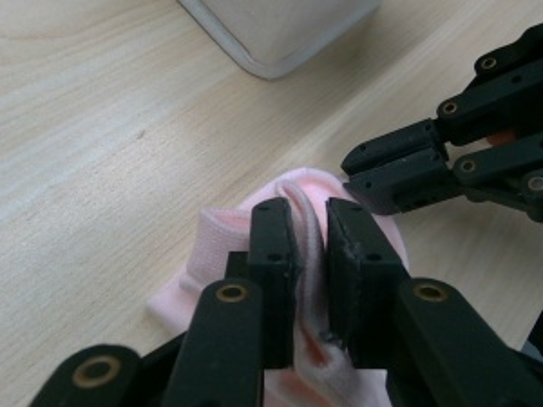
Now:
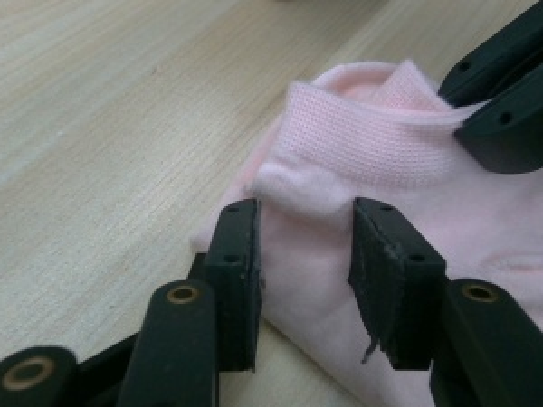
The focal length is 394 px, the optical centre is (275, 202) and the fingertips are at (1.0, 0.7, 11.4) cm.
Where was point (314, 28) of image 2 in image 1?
[289, 110]
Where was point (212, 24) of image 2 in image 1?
[201, 95]
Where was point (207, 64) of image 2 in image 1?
[190, 133]
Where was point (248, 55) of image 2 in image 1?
[228, 129]
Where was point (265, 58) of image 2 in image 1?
[241, 135]
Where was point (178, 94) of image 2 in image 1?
[160, 160]
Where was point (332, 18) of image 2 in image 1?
[306, 103]
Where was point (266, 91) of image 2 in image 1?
[237, 166]
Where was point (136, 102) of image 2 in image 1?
[122, 162]
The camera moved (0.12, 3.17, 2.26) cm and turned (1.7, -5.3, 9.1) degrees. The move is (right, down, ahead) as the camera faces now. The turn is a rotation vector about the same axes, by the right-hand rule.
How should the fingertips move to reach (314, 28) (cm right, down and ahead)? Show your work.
Match in image 1: (289, 110)
Lens distortion: small
With the camera's turn undone = (289, 110) rotated by (-1.7, 5.3, -9.1) degrees = (311, 118)
Disparity in y = 118 − 28 = 90 px
Pixels from centre = 118 − 202 = -84 px
Depth = (focal length × move down − pixels from centre × move ahead) ÷ disparity = (394 × 3.17 − (-84) × 2.26) ÷ 90 = (1248.98 − (-189.84)) ÷ 90 = 1438.82 ÷ 90 = 16.0 cm
Right of the camera = (x − centre x) × depth ÷ focal length = (314 − 275) × 16.0 ÷ 394 = 1.6 cm
Down from the camera = (y − centre y) × depth ÷ focal length = (28 − 202) × 16.0 ÷ 394 = -7.1 cm
From the fingertips = (right, down, depth) − fingertips = (1.6, -7.1, 16.0) − (1.0, 0.7, 11.4) = (0.6, -7.8, 4.6) cm
If I closed now, would that point be between the fingertips? no
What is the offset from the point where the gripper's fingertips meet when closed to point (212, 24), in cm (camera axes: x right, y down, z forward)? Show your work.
Match in image 1: (201, 95)
Lens distortion: small
With the camera's turn undone = (201, 95) rotated by (-1.7, 5.3, -9.1) degrees = (224, 119)
Disparity in y = 119 − 24 = 95 px
Pixels from centre = 119 − 202 = -83 px
Depth = (focal length × move down − pixels from centre × move ahead) ÷ disparity = (394 × 3.17 − (-83) × 2.26) ÷ 95 = (1248.98 − (-187.58)) ÷ 95 = 1436.56 ÷ 95 = 15.1 cm
Right of the camera = (x − centre x) × depth ÷ focal length = (212 − 275) × 15.1 ÷ 394 = -2.4 cm
Down from the camera = (y − centre y) × depth ÷ focal length = (24 − 202) × 15.1 ÷ 394 = -6.8 cm
From the fingertips = (right, down, depth) − fingertips = (-2.4, -6.8, 15.1) − (1.0, 0.7, 11.4) = (-3.4, -7.5, 3.7) cm
If I closed now, would that point be between the fingertips? no
